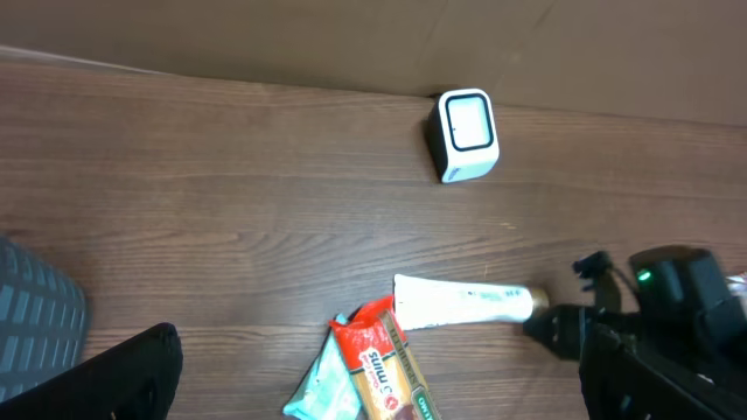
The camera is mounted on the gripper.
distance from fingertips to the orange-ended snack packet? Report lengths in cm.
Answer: 38.4 cm
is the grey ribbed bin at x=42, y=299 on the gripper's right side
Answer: no
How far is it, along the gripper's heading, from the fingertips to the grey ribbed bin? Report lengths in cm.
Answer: 20.8 cm
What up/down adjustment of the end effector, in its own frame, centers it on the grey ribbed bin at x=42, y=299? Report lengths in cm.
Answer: 15.7 cm down
